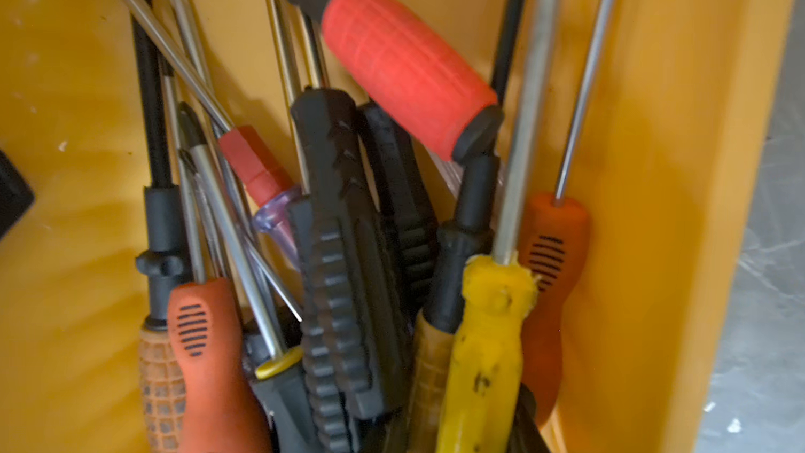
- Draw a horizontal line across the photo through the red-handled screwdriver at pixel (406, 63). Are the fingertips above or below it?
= Below.
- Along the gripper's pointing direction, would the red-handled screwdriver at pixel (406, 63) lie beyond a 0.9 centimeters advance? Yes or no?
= Yes.
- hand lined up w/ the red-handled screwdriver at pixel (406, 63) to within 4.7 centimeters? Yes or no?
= No.
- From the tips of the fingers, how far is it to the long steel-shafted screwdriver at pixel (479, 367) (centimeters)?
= 3.2
